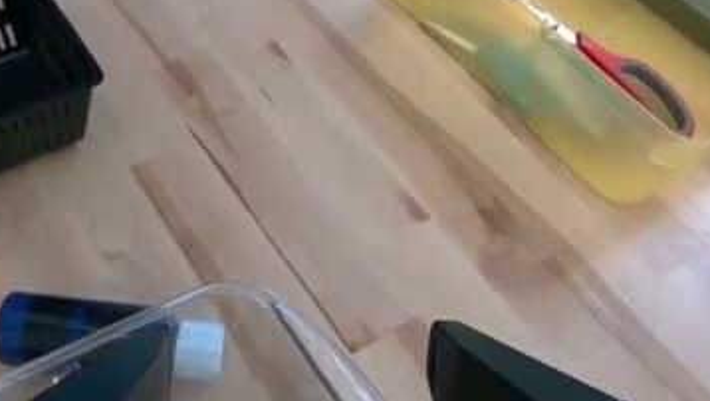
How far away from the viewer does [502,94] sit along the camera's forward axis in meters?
0.439

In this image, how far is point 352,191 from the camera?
1.230 ft

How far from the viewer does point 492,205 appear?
0.390m

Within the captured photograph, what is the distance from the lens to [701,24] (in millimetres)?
513

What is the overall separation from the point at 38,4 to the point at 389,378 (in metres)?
0.282

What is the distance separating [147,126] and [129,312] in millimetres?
139

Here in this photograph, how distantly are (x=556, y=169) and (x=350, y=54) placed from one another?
150 mm

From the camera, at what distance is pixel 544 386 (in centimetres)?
8.6

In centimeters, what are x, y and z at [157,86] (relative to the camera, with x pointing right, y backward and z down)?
(-12.2, -39.3, -7.1)

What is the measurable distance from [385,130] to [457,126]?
1.84 inches

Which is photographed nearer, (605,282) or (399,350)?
(399,350)

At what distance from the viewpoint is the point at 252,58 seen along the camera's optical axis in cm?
42.3

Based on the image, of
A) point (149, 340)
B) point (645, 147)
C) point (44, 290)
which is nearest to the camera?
point (149, 340)

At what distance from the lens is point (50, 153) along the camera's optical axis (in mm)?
347

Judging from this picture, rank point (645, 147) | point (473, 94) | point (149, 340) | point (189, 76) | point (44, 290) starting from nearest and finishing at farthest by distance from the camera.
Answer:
point (149, 340) < point (44, 290) < point (645, 147) < point (189, 76) < point (473, 94)

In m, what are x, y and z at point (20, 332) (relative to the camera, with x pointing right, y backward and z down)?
(-0.142, -0.254, 0.056)

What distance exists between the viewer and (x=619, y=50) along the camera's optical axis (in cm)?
49.5

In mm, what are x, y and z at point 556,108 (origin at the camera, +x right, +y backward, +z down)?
(117, -410, -54)

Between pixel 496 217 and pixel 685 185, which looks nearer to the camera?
pixel 496 217

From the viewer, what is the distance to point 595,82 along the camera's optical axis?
14.94 inches

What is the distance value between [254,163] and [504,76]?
0.560 ft

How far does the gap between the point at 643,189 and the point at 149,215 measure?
0.900 feet

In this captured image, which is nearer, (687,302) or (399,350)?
(399,350)
